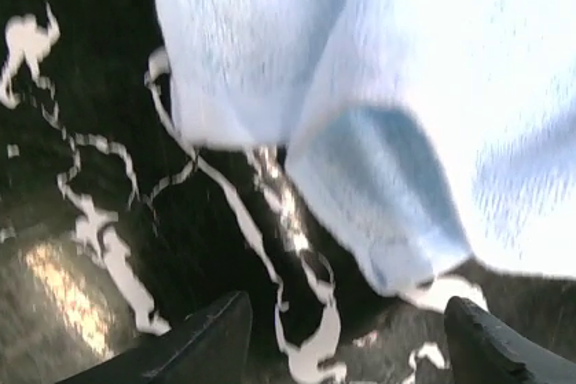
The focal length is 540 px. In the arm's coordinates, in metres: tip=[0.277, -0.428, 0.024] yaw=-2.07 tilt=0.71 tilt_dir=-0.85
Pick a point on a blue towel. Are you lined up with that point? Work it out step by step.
Blue towel: at (545, 92)
Spot straight below the gripper: (335, 300)
Offset right in the image ~ 0.055 m
Offset up in the image ~ 0.061 m
Image right, in the arm's axes = (cos(yaw), sin(yaw)) = (cos(-2.07), sin(-2.07)) = (-0.479, -0.878)
Image up, in the arm's axes = (-sin(yaw), cos(yaw)) = (0.878, -0.479)
Move = offset right * image right + offset up * image up = 0.055 * (-0.479, -0.878) + 0.061 * (0.878, -0.479) = (0.027, -0.078) m
Goal = tip + move = (0.277, -0.428) + (0.027, -0.078) = (0.304, -0.506) m
Distance to move = sqrt(0.027**2 + (-0.078)**2) = 0.083 m
Lined up (within 0.02 m)? 0.083 >= 0.02, so no
